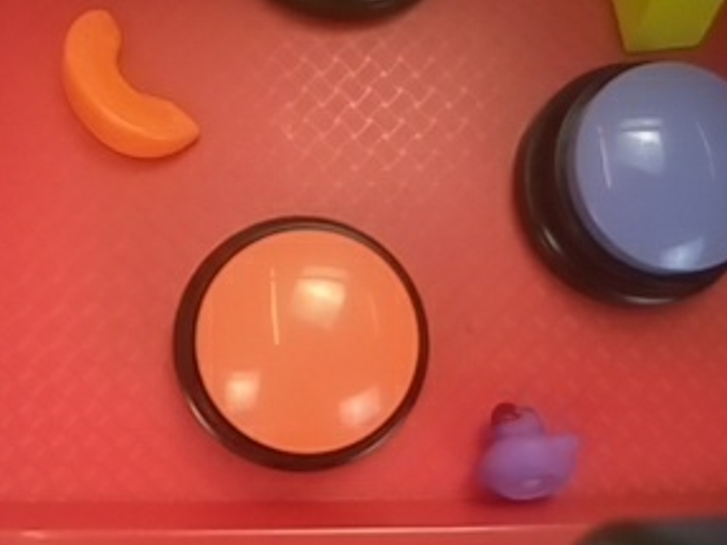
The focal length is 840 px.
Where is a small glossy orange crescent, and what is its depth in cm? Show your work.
Pixel: (122, 89)
Edge pixels: (67, 32), (164, 155)
Apparent size = sqrt((164 - 67)^2 + (155 - 32)^2) = 157 px
Physical size: about 5.9 cm
Distance from the camera = focal length * physical size / apparent size = 840 * 5.9 / 157 = 31.6 cm
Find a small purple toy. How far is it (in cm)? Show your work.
Pixel: (528, 457)
Edge pixels: (482, 444), (572, 469)
Apparent size = sqrt((572 - 482)^2 + (469 - 444)^2) = 93 px
Physical size: about 3.3 cm
Distance from the camera = focal length * physical size / apparent size = 840 * 3.3 / 93 = 29.8 cm
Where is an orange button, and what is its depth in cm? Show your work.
Pixel: (300, 340)
Edge pixels: (211, 432), (388, 254)
Apparent size = sqrt((388 - 211)^2 + (432 - 254)^2) = 251 px
Physical size: about 8.4 cm
Distance from the camera = focal length * physical size / apparent size = 840 * 8.4 / 251 = 28.1 cm
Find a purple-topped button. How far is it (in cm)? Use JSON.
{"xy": [652, 178], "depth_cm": 28.0}
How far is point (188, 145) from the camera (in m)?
0.31
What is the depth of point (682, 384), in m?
0.31
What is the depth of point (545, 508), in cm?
30.0
